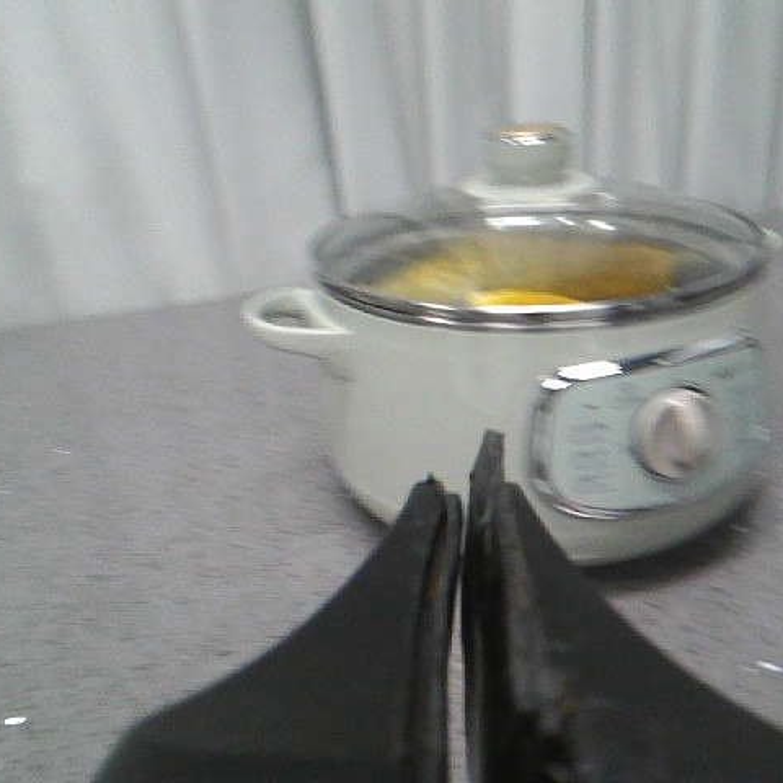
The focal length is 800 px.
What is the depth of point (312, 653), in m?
0.07
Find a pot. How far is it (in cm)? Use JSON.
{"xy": [560, 309], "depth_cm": 32.5}
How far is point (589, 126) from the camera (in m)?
0.89
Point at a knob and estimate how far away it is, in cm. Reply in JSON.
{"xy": [676, 423], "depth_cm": 33.4}
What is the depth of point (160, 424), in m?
0.56
